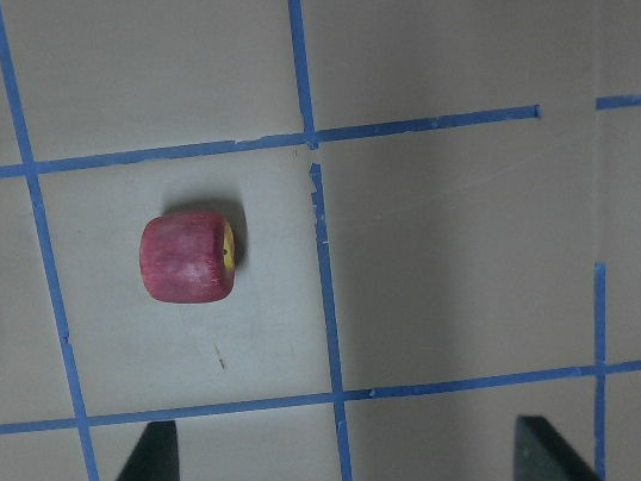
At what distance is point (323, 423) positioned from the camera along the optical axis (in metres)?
0.52

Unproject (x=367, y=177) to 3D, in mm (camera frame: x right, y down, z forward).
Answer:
(40, -53, 469)

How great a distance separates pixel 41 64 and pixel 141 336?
0.24 meters

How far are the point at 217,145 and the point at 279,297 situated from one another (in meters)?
0.14

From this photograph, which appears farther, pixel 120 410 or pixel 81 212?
pixel 120 410

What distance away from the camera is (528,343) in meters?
0.51

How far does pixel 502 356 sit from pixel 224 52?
0.36 m

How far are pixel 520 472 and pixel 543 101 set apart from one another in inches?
15.08

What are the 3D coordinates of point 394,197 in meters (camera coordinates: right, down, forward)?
(0.063, -0.037, 0.473)

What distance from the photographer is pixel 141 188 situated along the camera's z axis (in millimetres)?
465

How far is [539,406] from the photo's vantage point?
51.9cm

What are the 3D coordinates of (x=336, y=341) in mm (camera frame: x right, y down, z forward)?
(14, 91, 500)

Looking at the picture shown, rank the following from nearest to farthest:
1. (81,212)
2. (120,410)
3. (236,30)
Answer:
(236,30) < (81,212) < (120,410)

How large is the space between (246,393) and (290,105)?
262 millimetres

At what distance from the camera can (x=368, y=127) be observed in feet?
1.51

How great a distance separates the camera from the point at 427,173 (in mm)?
469

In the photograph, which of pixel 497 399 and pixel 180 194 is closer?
pixel 180 194

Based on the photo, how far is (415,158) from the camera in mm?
466

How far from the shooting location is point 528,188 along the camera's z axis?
0.47m

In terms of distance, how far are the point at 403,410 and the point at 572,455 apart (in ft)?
1.34

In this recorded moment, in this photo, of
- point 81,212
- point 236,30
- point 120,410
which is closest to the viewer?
point 236,30

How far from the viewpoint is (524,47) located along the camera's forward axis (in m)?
0.45
